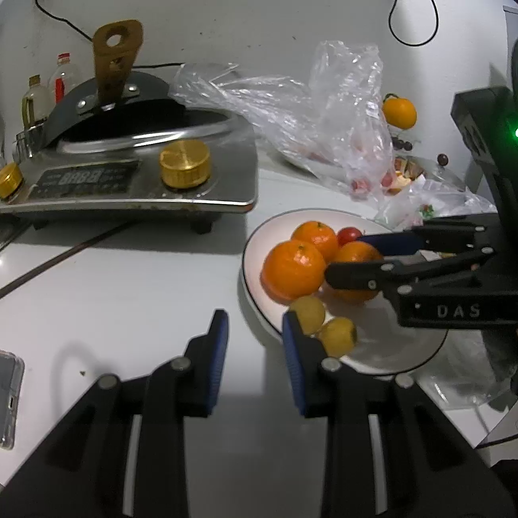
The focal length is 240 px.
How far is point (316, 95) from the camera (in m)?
0.27
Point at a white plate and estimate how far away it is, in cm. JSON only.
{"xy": [388, 348], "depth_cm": 14.7}
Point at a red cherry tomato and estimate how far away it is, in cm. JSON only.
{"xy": [348, 234], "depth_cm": 21.7}
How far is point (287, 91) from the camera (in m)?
0.38
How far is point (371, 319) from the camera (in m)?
0.17
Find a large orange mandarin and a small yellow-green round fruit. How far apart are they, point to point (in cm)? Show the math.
Large orange mandarin: pixel (293, 272), depth ≈ 15.7 cm
Small yellow-green round fruit: pixel (310, 310), depth ≈ 14.6 cm
Offset in the image plane ≈ 2.5 cm
Depth offset = 15.7 - 14.6 = 1.1 cm
Straight-line distance = √(offset in the image plane² + depth offset²) = √(2.5² + 1.1²) = 2.7 cm
